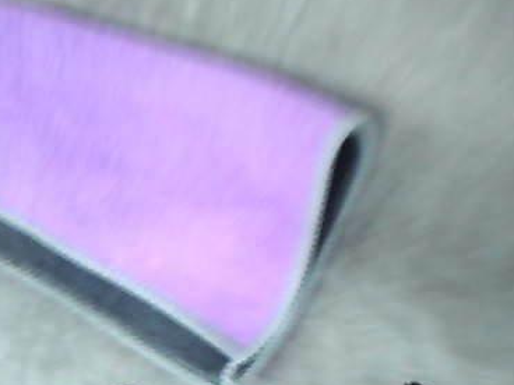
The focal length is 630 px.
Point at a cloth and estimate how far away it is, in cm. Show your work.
Location: (123, 181)
Opposite edges: (64, 293), (163, 40)
Size in pixels = sqrt((163 - 64)**2 + (293 - 40)**2) = 272 px
Real size ~ 11.8 cm
Distance = focal length * real size / size in pixels = 630 * 11.8 / 272 = 27.3 cm
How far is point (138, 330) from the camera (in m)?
0.265
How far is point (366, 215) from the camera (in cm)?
22.7
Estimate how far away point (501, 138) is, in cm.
20.8
